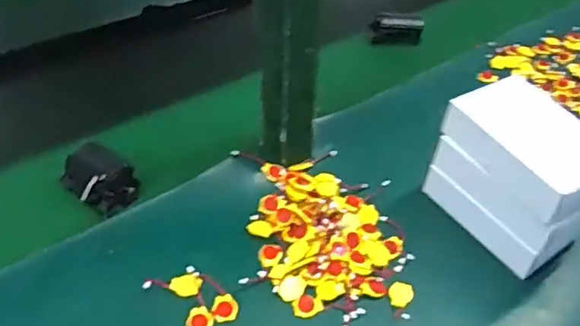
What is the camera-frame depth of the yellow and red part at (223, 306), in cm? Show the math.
Edges: (224, 294), (224, 322)
Real size across the line of sight ≈ 2.4 cm
Size in the image = 322 - 294 = 28 px
Focal length ≈ 560 px
Distance = focal length · real size / size in the image = 560 · 2.4 / 28 = 48.0 cm
